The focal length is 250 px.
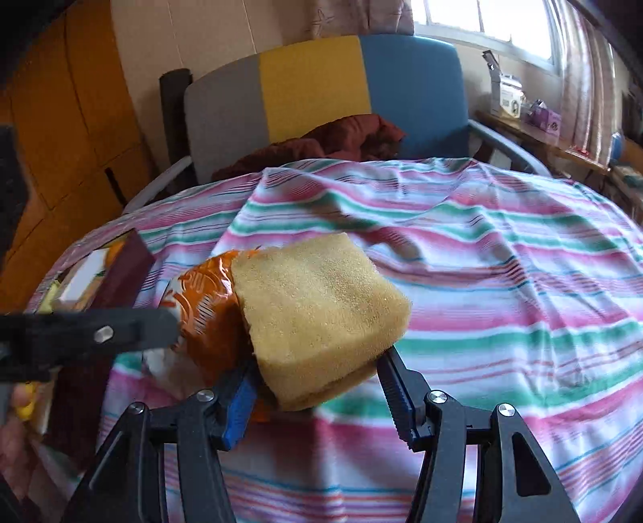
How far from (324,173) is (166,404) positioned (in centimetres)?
33.8

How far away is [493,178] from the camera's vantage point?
255 mm

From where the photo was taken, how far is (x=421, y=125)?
680 mm

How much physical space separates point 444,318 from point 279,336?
0.12 metres

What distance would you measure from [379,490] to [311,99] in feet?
3.08

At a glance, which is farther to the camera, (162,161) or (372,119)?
(162,161)

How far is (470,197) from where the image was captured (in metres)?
0.25

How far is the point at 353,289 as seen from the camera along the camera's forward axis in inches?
4.15

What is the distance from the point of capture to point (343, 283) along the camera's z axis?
10.9 centimetres

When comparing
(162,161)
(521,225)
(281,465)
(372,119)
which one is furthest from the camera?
(162,161)

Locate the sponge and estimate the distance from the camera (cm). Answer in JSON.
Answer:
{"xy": [317, 310], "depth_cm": 9.7}

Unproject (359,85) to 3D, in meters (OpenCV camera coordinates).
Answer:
(0.133, -0.658, 0.633)

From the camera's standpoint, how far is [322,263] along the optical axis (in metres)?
0.12

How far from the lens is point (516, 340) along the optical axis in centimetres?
12.9

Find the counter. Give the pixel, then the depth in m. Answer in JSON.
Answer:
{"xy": [502, 282], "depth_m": 0.166}

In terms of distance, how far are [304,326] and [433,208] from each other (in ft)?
0.73

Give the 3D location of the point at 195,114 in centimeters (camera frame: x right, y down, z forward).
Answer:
(-51.4, -68.9, 75.0)

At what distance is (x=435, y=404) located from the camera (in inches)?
2.68

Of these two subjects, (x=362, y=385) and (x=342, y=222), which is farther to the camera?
(x=342, y=222)
